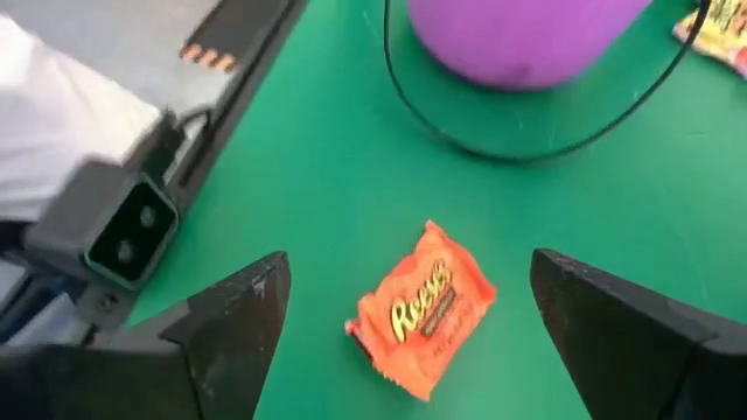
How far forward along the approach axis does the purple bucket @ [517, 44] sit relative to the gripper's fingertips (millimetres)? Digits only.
145

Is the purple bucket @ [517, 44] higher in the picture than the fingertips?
yes

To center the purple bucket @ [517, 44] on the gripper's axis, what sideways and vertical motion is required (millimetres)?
right by 75; up by 67

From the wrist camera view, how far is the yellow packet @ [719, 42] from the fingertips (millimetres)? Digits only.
383

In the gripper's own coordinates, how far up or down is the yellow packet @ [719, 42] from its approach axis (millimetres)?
up by 74

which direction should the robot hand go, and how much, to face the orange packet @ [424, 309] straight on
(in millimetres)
right by 14; down by 52

